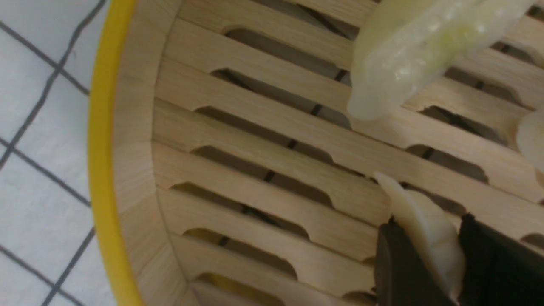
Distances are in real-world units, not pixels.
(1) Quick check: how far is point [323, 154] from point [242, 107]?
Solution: Just about 3.5 centimetres.
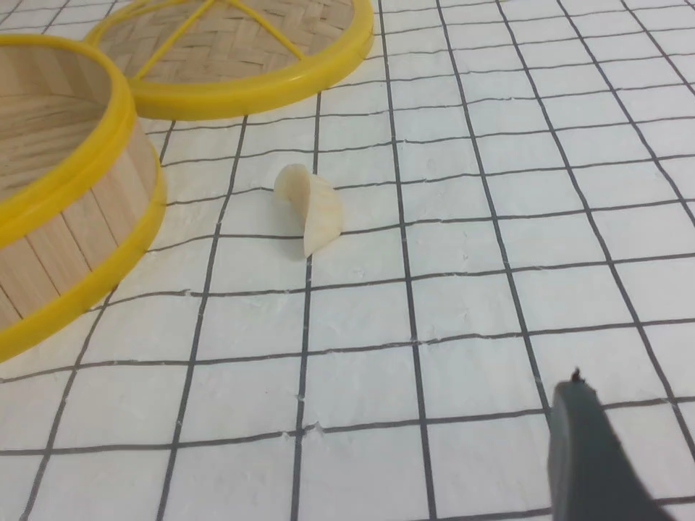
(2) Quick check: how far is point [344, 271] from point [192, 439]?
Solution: Just about 10.5 centimetres.
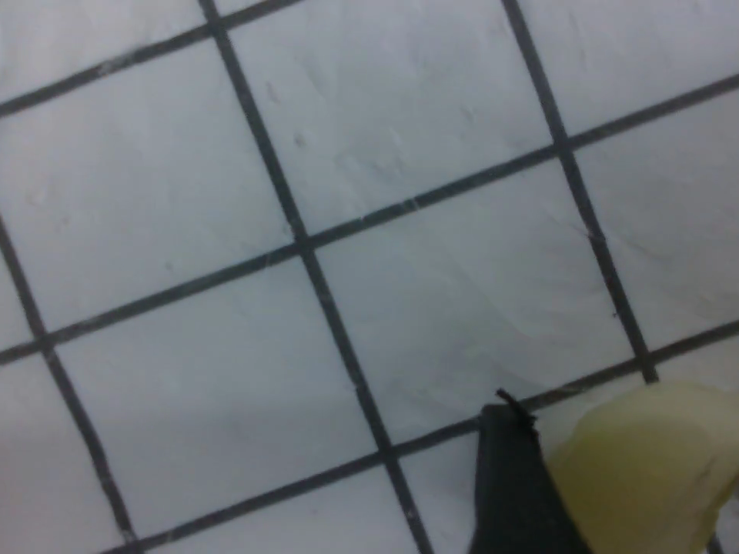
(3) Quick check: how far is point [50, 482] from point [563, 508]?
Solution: Just about 8.8 centimetres.
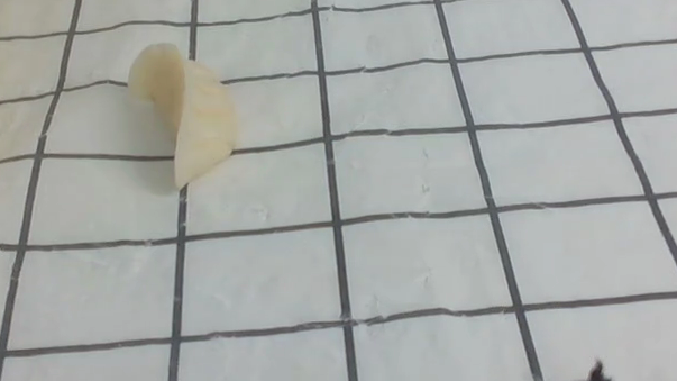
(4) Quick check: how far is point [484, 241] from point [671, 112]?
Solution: Just about 8.7 centimetres.
